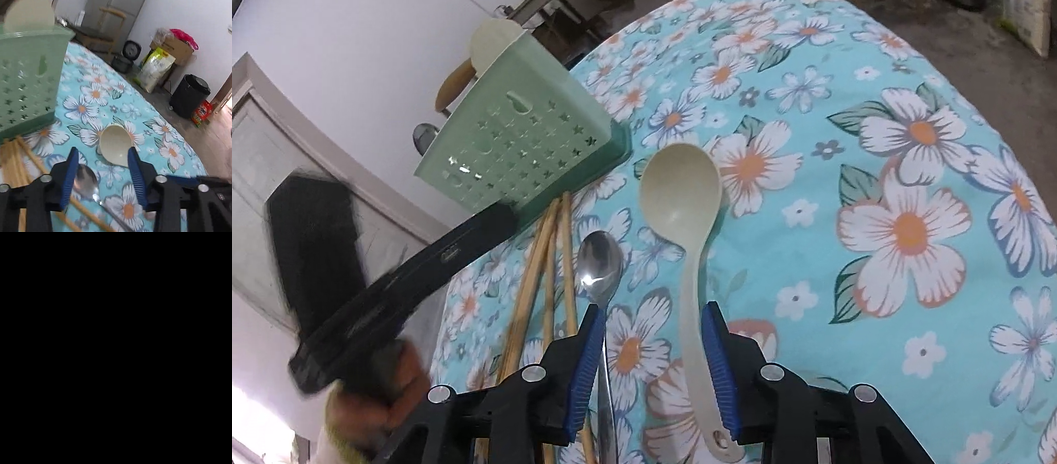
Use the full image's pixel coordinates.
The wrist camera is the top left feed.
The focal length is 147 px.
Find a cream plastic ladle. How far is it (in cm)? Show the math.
Position in the image: (115, 146)
Edges: (110, 163), (120, 124)
Apparent size = √((120 - 110)² + (163 - 124)²) = 40 px
True size ≈ 6.0 cm
Depth = focal length · true size / apparent size = 147 · 6.0 / 40 = 22.1 cm
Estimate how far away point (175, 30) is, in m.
1.383
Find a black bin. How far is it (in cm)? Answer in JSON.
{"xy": [189, 95], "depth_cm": 138.0}
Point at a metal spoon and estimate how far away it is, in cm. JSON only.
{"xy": [85, 182], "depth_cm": 16.8}
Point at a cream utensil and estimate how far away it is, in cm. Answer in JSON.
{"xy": [29, 15], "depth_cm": 12.1}
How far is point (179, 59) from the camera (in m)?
1.494
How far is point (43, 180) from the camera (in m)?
0.073
